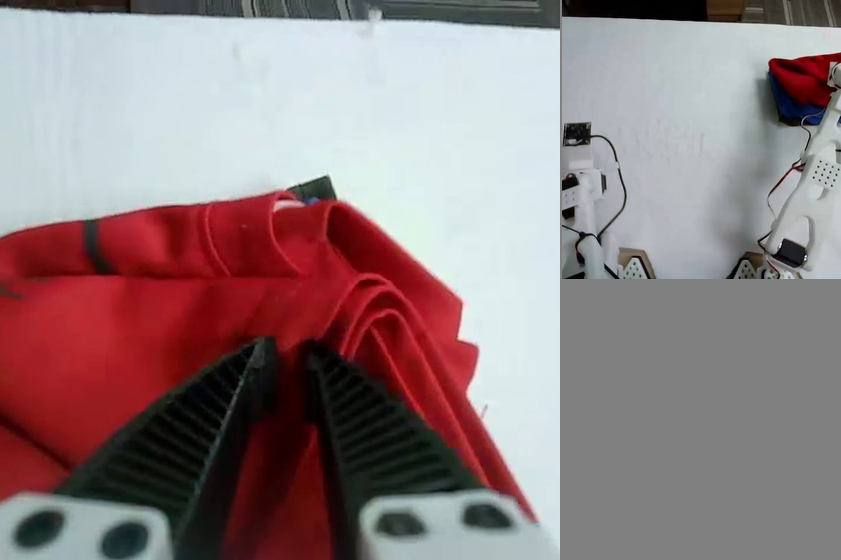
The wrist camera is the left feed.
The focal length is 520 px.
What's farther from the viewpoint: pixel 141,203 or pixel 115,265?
Pixel 141,203.

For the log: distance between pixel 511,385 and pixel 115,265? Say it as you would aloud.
Six inches.

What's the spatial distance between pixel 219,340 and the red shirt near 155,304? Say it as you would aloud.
One inch.

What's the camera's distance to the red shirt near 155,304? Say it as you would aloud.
Six inches.

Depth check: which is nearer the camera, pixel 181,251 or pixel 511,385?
Pixel 181,251.

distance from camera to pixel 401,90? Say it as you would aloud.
Ten inches.

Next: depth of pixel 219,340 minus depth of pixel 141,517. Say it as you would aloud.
Three inches.

